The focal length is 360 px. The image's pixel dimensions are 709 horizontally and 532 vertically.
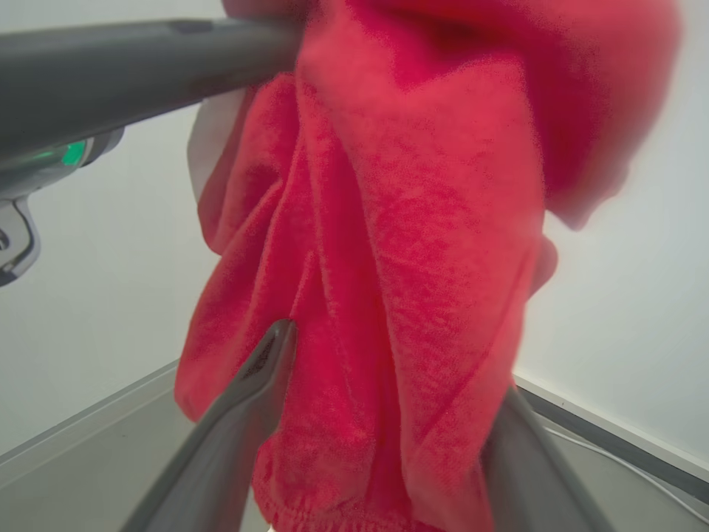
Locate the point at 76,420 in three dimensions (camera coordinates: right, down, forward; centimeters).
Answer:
(-51.4, 28.6, 66.7)

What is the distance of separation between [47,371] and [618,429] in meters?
0.92

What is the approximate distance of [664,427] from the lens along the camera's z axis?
0.51m

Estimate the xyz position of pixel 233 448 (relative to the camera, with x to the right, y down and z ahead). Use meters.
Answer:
(-0.022, 0.034, 0.067)

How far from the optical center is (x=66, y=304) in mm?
609

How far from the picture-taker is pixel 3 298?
21.37 inches

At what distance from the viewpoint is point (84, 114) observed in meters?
0.07

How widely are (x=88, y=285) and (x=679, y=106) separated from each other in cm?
86.2

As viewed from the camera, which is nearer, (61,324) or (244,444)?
(244,444)

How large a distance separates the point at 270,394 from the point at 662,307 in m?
0.56

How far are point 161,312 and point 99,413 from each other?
8.53 inches

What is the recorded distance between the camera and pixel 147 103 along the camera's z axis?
0.245 feet

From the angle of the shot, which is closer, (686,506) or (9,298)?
(686,506)

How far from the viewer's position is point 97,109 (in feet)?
0.23

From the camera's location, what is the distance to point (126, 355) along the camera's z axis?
0.71 meters

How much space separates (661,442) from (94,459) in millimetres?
860

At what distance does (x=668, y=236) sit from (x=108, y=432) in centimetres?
89.8

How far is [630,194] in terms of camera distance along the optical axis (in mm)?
427

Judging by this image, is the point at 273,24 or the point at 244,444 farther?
the point at 273,24

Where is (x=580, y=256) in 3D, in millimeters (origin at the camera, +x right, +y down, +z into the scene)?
(317, -14, 499)

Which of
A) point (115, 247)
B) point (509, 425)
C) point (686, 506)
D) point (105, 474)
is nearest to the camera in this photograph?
point (509, 425)

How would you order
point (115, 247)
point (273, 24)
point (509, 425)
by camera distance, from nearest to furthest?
point (509, 425)
point (273, 24)
point (115, 247)

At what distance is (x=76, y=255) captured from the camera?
591 millimetres
